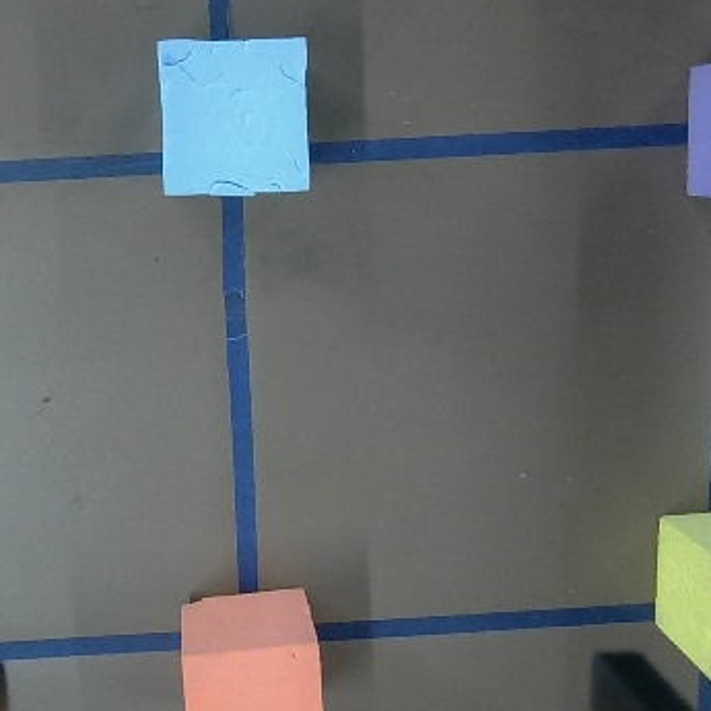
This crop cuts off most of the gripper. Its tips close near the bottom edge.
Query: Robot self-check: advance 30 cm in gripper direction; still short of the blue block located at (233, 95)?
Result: No.
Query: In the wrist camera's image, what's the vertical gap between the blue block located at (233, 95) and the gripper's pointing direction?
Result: A correction of 13 cm up.
